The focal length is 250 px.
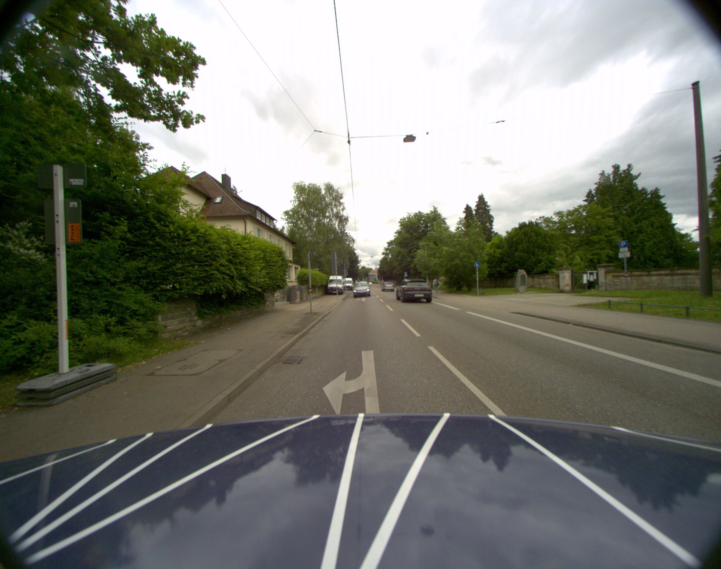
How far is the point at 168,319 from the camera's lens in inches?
265

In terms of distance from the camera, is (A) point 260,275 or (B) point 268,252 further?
(B) point 268,252

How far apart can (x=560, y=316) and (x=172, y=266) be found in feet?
40.1

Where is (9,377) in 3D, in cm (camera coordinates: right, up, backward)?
(-541, -138, -389)

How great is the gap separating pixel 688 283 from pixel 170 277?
2389 cm

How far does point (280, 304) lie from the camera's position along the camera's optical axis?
20.2m

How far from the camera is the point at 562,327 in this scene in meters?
7.59

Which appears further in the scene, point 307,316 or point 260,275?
point 307,316

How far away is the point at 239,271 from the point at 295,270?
20.9 m

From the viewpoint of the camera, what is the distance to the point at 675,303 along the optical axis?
9.79 m

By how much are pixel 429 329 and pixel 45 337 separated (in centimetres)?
768

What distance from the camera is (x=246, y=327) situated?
362 inches

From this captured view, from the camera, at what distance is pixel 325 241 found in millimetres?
36456

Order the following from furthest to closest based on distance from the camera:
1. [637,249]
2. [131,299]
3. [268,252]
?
[637,249] > [268,252] > [131,299]

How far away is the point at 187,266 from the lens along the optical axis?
6.74 meters

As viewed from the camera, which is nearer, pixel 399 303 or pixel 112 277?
pixel 112 277

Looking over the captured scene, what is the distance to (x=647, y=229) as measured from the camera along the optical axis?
39.3 meters

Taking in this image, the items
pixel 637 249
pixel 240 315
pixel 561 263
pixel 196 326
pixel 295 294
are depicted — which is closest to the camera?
pixel 196 326

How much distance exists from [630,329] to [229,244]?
11.8 m

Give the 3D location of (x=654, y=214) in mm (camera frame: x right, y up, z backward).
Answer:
(47433, 11729, -40994)

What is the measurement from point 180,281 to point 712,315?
1532cm

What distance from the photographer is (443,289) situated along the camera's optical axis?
2977 centimetres

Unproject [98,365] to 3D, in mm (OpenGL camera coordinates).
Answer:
(-4701, -1400, -4521)
